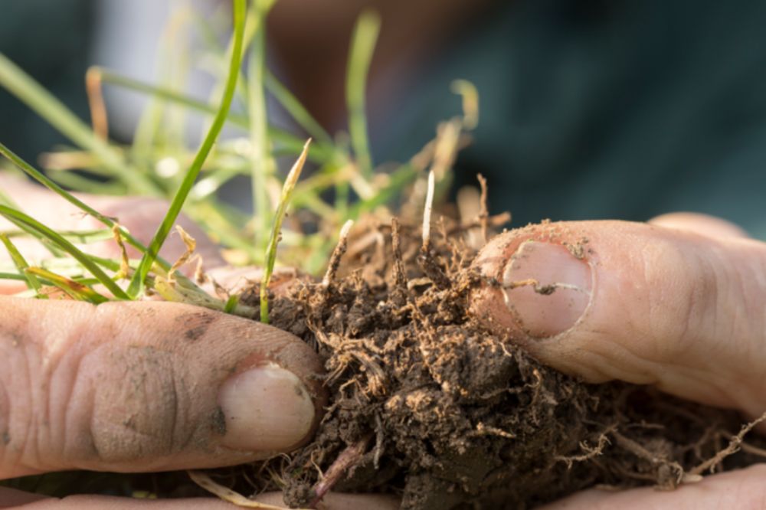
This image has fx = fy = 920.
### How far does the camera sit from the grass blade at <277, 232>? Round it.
14 cm.

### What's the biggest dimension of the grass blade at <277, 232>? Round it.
3 cm.

